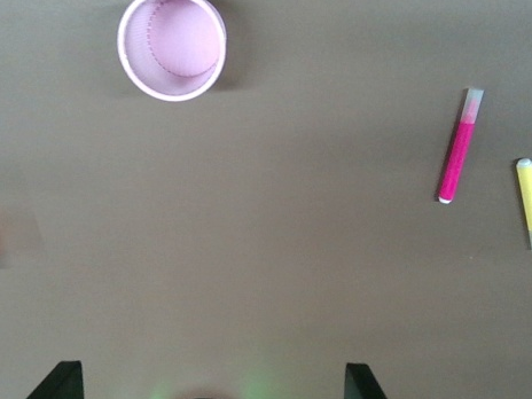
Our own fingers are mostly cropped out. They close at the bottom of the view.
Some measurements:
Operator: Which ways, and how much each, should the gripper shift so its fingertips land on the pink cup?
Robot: 62 millimeters to the left, 218 millimeters up and 307 millimeters forward
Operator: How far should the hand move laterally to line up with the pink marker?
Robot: 251 millimeters to the right
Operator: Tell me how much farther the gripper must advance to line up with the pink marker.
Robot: 340 millimeters
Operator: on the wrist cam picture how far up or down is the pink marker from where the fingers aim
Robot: 121 millimeters up
